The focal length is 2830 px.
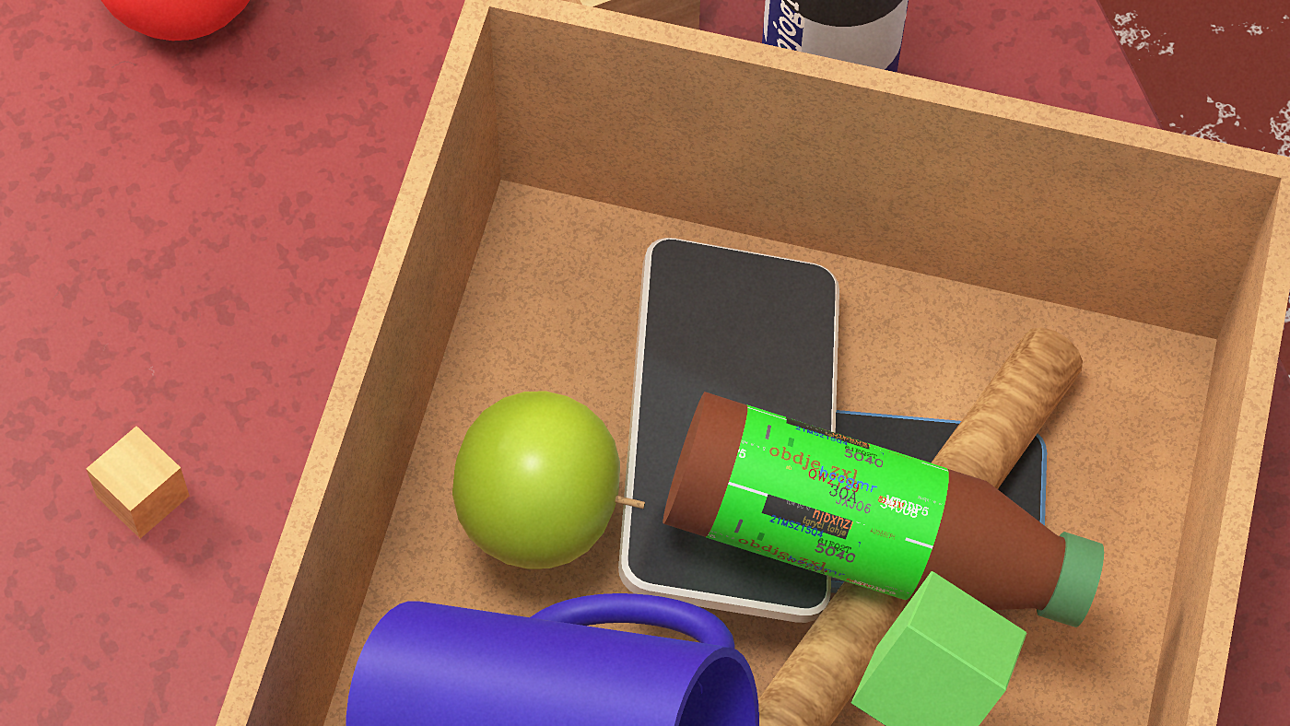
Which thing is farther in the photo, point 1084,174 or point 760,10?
point 760,10

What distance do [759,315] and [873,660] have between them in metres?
0.180

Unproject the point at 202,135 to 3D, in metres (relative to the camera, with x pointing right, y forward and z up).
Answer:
(-0.175, 1.116, 0.090)

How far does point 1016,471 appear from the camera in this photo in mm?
1039

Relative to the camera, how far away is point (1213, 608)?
2.940 feet

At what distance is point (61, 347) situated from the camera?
3.514ft

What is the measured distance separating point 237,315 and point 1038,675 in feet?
1.083

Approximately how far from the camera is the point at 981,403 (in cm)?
102.8

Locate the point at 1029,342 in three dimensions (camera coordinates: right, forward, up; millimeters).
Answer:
(142, 1044, 8)

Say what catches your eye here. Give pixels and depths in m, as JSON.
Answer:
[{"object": "cube", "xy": [940, 661], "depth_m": 0.875}]

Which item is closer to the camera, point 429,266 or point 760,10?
point 429,266

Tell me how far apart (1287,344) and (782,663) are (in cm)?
92.3

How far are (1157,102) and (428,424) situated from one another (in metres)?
1.001

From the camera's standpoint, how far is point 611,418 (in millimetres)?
1056

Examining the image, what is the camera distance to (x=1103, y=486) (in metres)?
1.045

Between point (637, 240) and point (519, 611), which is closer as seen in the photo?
point (519, 611)

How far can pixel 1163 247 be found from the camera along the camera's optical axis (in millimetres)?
1028

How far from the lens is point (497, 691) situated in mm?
859
